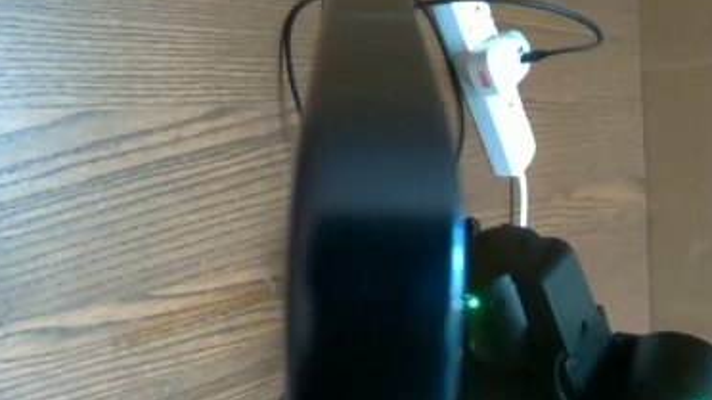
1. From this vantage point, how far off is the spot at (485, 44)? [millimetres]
610mm
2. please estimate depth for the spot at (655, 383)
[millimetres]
318mm
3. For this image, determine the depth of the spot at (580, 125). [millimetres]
837mm
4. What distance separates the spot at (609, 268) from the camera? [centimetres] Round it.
90cm
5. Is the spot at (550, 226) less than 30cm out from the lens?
no
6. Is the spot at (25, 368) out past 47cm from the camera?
no
